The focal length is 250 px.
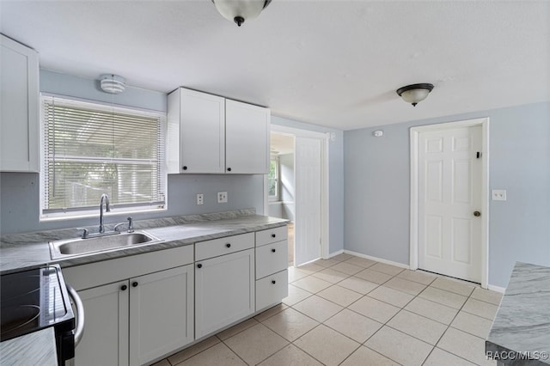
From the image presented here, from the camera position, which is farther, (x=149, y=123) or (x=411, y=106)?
(x=411, y=106)

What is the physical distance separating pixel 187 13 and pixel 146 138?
58.3 inches

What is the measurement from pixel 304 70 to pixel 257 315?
2294mm

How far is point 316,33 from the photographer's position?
145 centimetres

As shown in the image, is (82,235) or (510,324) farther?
(82,235)

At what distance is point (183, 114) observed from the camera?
7.63ft

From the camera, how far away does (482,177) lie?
3078 millimetres

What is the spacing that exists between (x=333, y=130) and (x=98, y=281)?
369 cm

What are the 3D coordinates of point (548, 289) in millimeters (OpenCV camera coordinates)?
(1152, 450, 1063)

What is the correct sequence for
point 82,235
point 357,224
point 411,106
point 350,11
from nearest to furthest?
point 350,11 < point 82,235 < point 411,106 < point 357,224

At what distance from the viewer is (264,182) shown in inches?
130

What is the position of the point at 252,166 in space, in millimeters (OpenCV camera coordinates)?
(-256, -188, 2836)

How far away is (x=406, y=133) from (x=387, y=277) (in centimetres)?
206

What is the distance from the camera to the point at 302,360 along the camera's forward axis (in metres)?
1.90

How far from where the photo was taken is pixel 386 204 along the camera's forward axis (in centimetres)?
395

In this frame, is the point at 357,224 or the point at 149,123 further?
the point at 357,224

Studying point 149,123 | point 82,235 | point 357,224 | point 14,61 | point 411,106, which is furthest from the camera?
point 357,224

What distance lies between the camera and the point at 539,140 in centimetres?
275

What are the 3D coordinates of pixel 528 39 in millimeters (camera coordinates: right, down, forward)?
(1498, -849, 1490)

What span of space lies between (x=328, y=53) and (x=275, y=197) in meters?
5.60

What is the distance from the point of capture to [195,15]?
1295 millimetres

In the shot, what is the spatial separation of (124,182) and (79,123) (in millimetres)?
588

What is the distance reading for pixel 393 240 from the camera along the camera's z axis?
3881 millimetres
